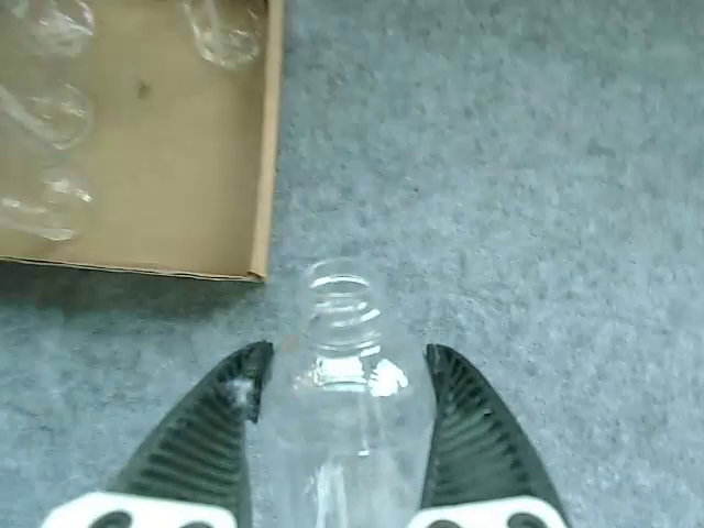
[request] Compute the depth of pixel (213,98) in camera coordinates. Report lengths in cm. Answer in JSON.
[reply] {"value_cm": 25.7}
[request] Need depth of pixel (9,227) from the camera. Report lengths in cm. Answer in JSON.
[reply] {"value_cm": 23.9}
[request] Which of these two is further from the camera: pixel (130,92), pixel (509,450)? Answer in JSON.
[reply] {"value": "pixel (130,92)"}
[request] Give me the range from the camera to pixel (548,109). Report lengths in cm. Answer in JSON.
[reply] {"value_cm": 28.1}
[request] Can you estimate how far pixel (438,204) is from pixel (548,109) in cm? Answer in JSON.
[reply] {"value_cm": 8.5}
